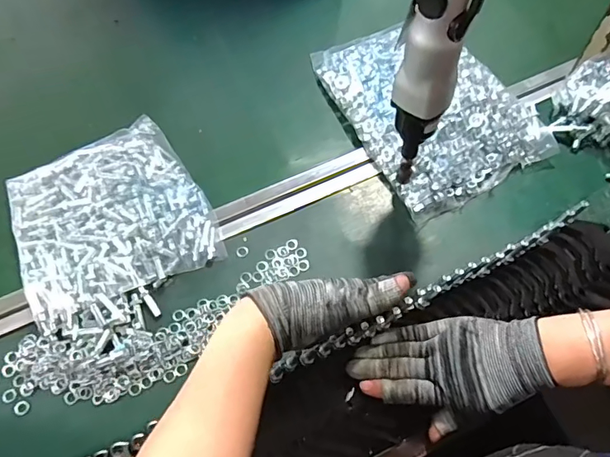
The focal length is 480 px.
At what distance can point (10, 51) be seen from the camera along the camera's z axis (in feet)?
2.28

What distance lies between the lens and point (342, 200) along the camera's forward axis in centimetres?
55.5

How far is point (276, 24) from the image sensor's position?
697 millimetres

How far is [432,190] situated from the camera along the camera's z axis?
1.766 ft

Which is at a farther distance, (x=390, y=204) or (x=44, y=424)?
(x=390, y=204)

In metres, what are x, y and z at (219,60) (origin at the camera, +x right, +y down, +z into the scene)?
(-0.117, -0.230, 0.665)

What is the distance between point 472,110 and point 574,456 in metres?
0.40

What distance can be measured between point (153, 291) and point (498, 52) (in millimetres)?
568

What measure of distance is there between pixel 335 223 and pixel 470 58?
28.3 centimetres

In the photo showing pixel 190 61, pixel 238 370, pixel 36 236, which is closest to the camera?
pixel 238 370

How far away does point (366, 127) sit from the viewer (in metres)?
0.57

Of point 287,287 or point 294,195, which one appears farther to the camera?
point 294,195

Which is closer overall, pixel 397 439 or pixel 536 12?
pixel 397 439

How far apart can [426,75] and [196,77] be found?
37.0 cm

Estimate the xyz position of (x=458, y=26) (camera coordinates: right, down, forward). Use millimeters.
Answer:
(116, -152, 358)

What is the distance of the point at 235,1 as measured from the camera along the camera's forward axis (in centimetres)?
72.3

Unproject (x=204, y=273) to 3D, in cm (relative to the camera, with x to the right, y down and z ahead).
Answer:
(-10.8, 4.9, 52.1)

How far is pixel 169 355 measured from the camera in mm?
480

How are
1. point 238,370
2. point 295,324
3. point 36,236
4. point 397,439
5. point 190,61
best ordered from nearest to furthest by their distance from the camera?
point 238,370, point 295,324, point 397,439, point 36,236, point 190,61

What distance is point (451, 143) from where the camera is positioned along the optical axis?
546 millimetres

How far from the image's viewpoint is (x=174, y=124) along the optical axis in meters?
0.62

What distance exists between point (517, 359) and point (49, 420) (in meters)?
0.43

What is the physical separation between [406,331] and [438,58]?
24.3cm
